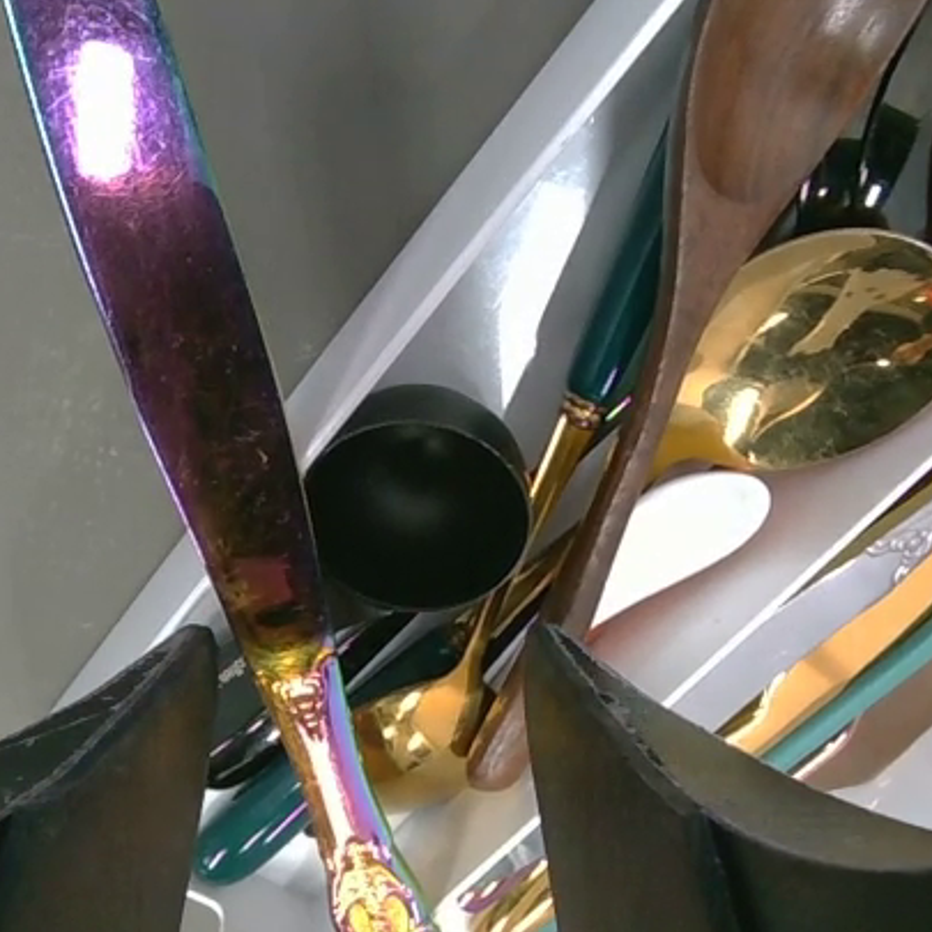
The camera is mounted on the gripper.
Query: How much does the wrist need to advance for the fingertips to be even with the brown spoon? Report lengths in centimetres. Roughly is fine. Say it as you would aloud.
Result: Four centimetres.
Query: left or right of the jaws: the brown spoon
Result: Right.
Query: If you want to line up with the iridescent purple utensil located at 111,111, is it a left or a right move?
Result: Left.
Query: Sideways, where's the white plastic divided tray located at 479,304 compared to the fingertips? Report lengths in centimetres. Roughly is fine. Say it as you would aloud.
Result: Right two centimetres.
Query: How far is the iridescent purple utensil located at 111,111 from where the picture was taken? Report lengths in centimetres. Roughly is fine. Say it as you would aloud.
Result: Nine centimetres.
